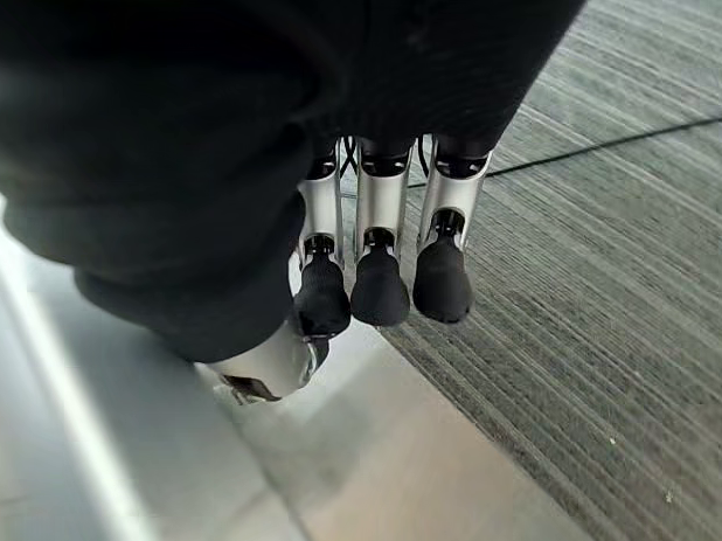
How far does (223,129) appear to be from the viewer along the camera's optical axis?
1.95 inches

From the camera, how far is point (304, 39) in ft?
0.167

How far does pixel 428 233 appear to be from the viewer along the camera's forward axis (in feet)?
0.474

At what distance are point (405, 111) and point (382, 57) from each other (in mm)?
18

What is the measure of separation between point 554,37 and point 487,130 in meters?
0.027

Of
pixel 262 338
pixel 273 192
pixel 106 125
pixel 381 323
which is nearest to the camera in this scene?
pixel 106 125

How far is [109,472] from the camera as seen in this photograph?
0.495 feet

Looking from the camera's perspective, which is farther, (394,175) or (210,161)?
(394,175)

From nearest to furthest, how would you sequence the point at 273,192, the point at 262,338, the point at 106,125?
the point at 106,125 < the point at 273,192 < the point at 262,338

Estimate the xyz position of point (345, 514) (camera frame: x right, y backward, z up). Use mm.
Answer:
(-6, -141, -97)

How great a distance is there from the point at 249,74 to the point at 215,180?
1.5cm

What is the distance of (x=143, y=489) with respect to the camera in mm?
151

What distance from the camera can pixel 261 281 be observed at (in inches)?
2.88

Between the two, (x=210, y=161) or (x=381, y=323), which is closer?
(x=210, y=161)

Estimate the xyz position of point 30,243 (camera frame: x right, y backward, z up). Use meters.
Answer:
(-0.057, -0.061, 0.005)

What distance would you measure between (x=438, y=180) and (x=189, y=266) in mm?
101

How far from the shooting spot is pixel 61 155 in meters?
0.045

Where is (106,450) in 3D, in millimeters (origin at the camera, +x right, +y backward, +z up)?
(-113, -155, -80)

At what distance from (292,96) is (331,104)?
12 mm

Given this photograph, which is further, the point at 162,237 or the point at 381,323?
the point at 381,323

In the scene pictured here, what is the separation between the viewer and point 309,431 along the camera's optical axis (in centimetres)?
16.3

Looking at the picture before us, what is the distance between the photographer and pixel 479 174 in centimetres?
13.5
